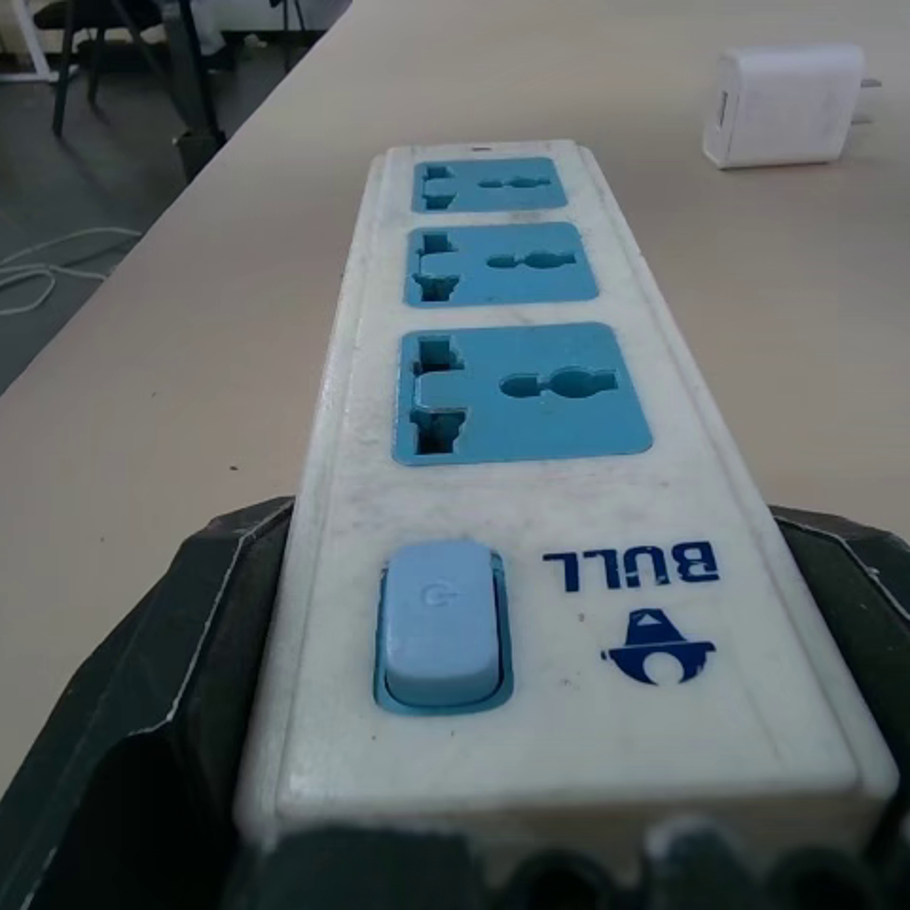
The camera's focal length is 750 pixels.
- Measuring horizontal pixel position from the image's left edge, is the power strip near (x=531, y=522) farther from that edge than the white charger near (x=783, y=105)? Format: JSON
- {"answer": "no"}
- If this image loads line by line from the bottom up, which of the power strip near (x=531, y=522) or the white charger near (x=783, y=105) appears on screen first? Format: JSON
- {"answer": "the power strip"}
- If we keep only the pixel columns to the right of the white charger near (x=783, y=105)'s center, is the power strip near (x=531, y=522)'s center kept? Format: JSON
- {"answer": "no"}
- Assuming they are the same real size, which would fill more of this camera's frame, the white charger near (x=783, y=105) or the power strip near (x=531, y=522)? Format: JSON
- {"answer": "the power strip"}
